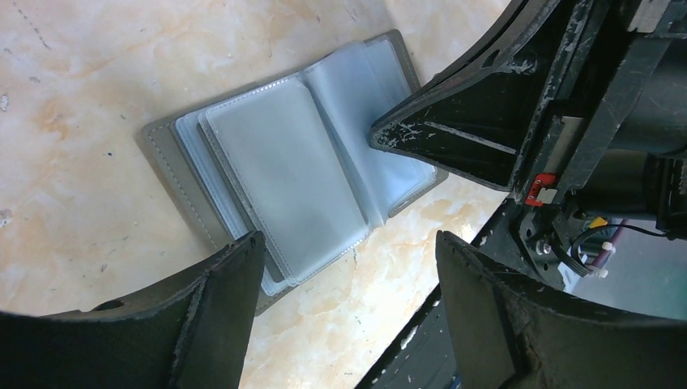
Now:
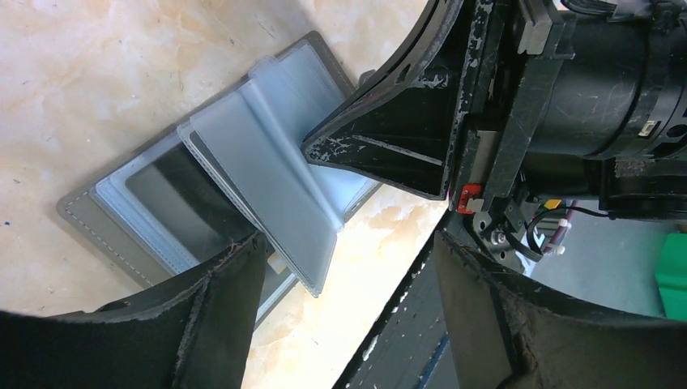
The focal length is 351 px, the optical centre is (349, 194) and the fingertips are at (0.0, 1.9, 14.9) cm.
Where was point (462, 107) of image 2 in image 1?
[548, 93]
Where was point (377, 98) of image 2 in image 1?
[458, 83]
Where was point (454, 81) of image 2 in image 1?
[542, 67]
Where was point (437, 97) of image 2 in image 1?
[517, 87]
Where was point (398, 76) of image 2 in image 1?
[484, 62]
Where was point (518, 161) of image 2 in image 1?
[601, 150]
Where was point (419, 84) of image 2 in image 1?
[506, 69]
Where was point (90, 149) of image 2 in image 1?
[185, 97]
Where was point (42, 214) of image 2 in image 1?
[138, 149]
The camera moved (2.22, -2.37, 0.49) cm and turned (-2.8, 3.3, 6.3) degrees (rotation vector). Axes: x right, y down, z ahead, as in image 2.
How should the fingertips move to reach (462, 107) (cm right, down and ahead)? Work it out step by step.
In image 1: (548, 93)
Lens distortion: small
Without the rotation = (548, 93) rotated by (2.8, -3.3, -6.3) degrees = (512, 57)
Disparity in x = 512 - 462 = 50 px
Pixels from centre = 512 - 349 = 163 px
Depth = (focal length * move right - pixels from centre * move ahead) / disparity = (351 * 2.22 - 163 * 0.49) / 50 = (779.22 - 79.87) / 50 = 699.35 / 50 = 14.0 cm
Right of the camera = (x - centre x) * depth / focal length = (462 - 349) * 14.0 / 351 = 4.5 cm
Down from the camera = (y - centre y) * depth / focal length = (107 - 194) * 14.0 / 351 = -3.5 cm
Offset = (right, down, depth) - fingertips = (4.5, -3.5, 14.0) - (0.0, 1.9, 14.9) = (4.5, -5.4, -0.9) cm
Between the fingers? no
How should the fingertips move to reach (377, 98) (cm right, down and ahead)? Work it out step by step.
In image 1: (458, 83)
Lens distortion: small
Without the rotation = (458, 83) rotated by (2.8, -3.3, -6.3) degrees = (424, 55)
Disparity in x = 424 - 377 = 47 px
Pixels from centre = 424 - 349 = 75 px
Depth = (focal length * move right - pixels from centre * move ahead) / disparity = (351 * 2.22 - 75 * 0.49) / 47 = (779.22 - 36.75) / 47 = 742.47 / 47 = 15.8 cm
Right of the camera = (x - centre x) * depth / focal length = (377 - 349) * 15.8 / 351 = 1.3 cm
Down from the camera = (y - centre y) * depth / focal length = (98 - 194) * 15.8 / 351 = -4.3 cm
Offset = (right, down, depth) - fingertips = (1.3, -4.3, 15.8) - (0.0, 1.9, 14.9) = (1.3, -6.2, 0.9) cm
Between the fingers? no
